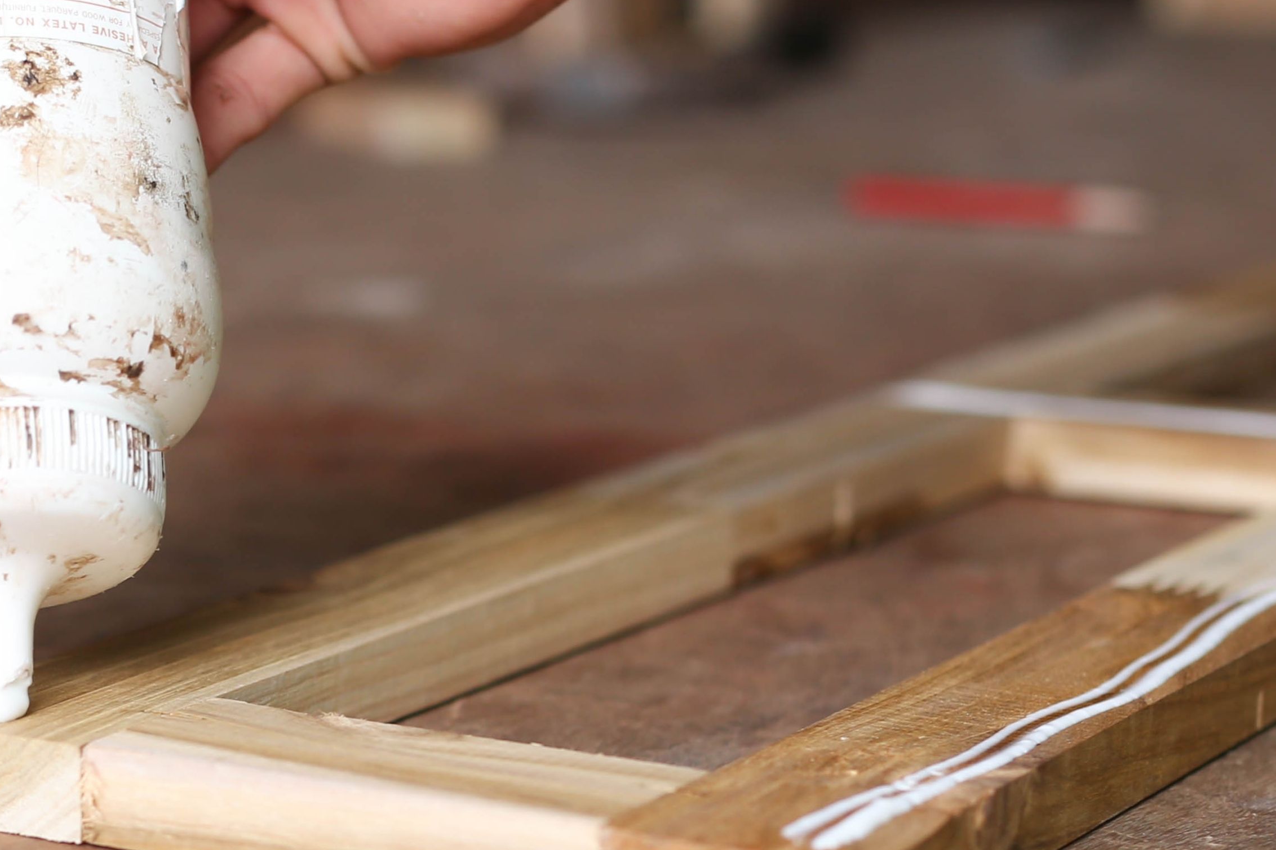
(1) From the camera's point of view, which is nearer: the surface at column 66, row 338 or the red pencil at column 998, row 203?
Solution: the surface at column 66, row 338
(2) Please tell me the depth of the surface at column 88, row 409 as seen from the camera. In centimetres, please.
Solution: 86.3 cm
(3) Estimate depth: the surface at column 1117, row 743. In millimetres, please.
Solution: 903 mm
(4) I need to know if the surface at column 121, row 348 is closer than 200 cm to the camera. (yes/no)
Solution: yes
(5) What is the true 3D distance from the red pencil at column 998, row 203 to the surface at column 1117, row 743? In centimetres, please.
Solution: 89.1 cm
